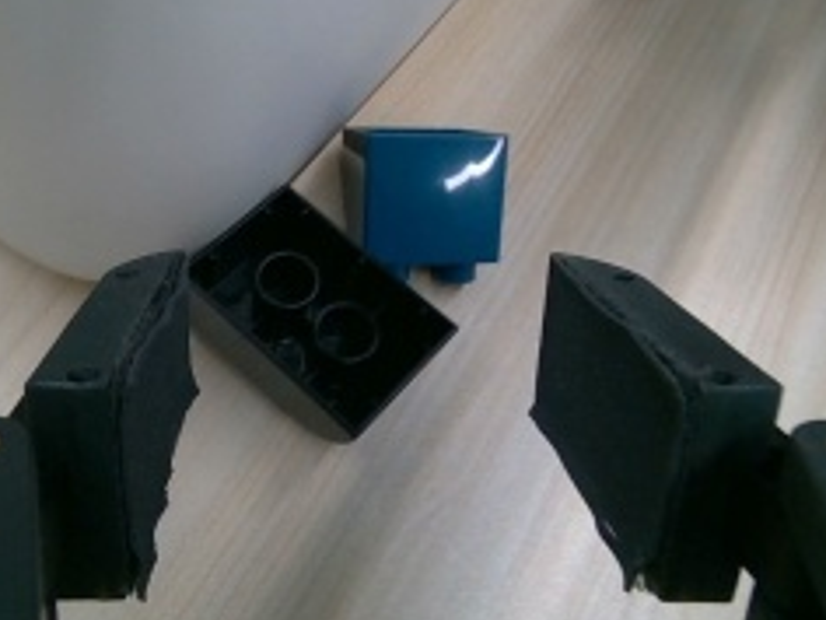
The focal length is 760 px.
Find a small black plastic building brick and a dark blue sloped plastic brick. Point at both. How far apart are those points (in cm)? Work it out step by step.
Small black plastic building brick: at (323, 317), depth: about 15.0 cm
Dark blue sloped plastic brick: at (428, 197), depth: about 16.7 cm
Offset in the image plane: about 3.4 cm
Depth offset = 16.7 - 15.0 = 1.7 cm
Distance = sqrt(offset in the image plane^2 + depth offset^2) = sqrt(3.4^2 + 1.7^2) = 3.8 cm
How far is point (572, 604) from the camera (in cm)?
15.0
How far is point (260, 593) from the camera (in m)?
0.145
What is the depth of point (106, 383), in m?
0.073
